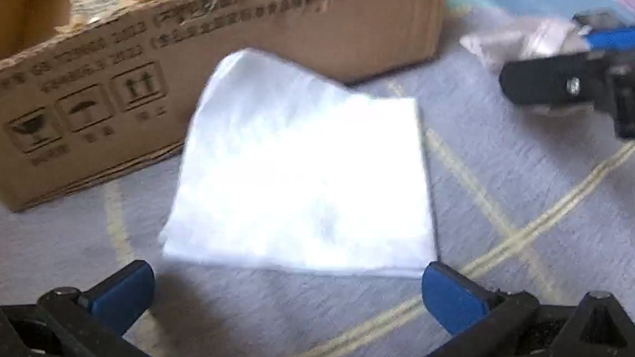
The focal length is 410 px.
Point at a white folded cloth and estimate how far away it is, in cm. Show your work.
Location: (304, 177)
Edges: (183, 153), (429, 176)
Apparent span = sqrt((429 - 183)^2 + (176 - 153)^2) = 247 px
Real span: about 10.6 cm
Distance from the camera = focal length * real span / apparent span = 410 * 10.6 / 247 = 17.6 cm
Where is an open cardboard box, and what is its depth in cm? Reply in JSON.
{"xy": [293, 39], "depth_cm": 17.2}
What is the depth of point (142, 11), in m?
0.133
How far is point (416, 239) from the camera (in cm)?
15.5
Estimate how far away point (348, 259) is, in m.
0.151
